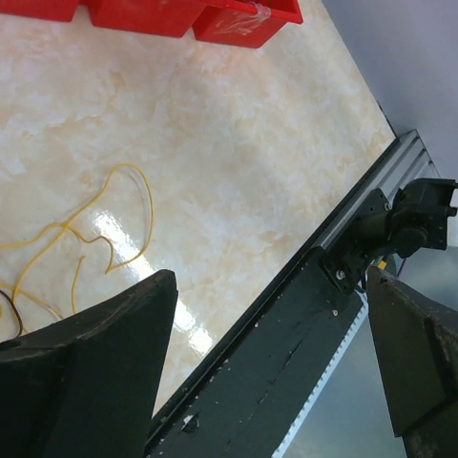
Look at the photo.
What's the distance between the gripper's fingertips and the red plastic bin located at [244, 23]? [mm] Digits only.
378
